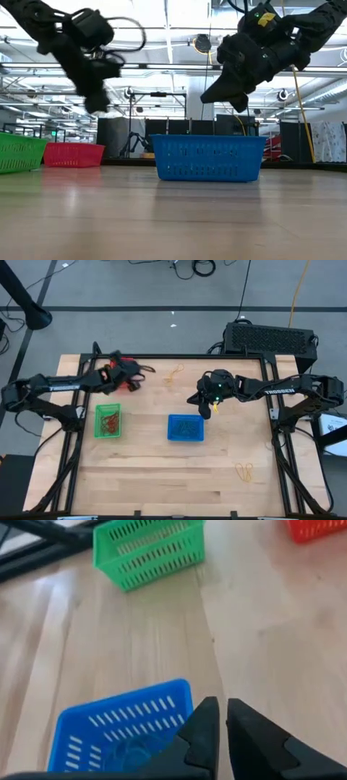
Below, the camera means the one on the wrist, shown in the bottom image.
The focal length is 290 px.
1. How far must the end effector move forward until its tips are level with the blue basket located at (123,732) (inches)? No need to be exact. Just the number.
5
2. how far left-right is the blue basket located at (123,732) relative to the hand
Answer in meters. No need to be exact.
left: 0.07
